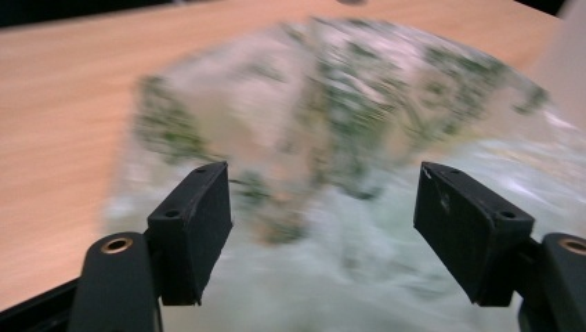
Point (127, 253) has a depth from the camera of 6.1 centimetres.
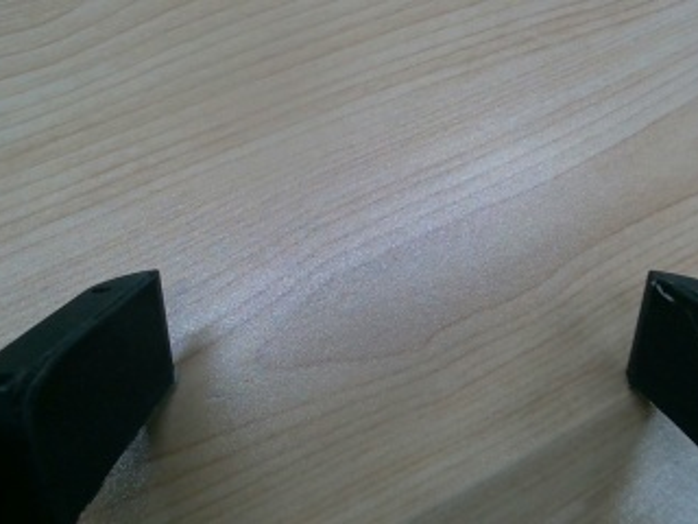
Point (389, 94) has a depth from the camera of 13.6 centimetres.
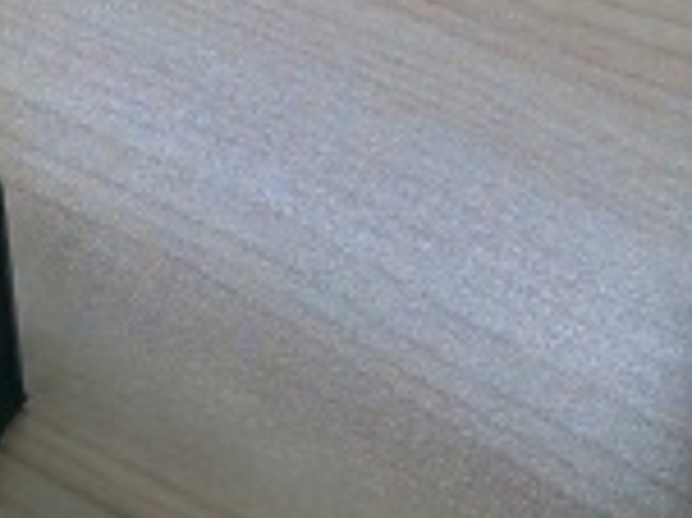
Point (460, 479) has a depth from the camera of 10.6 centimetres.
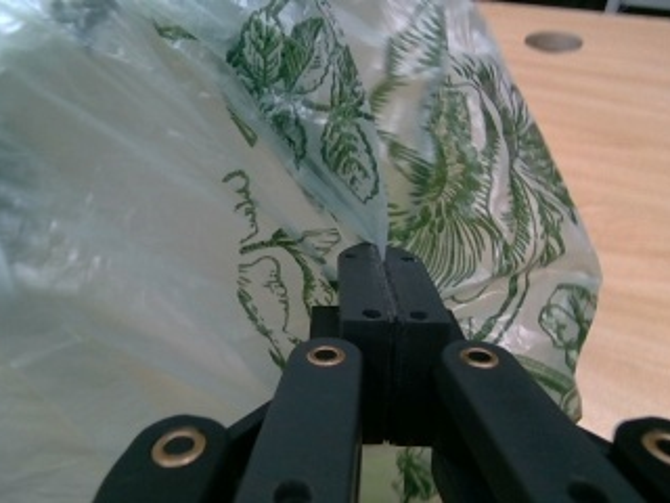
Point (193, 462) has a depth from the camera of 5.4 centimetres.
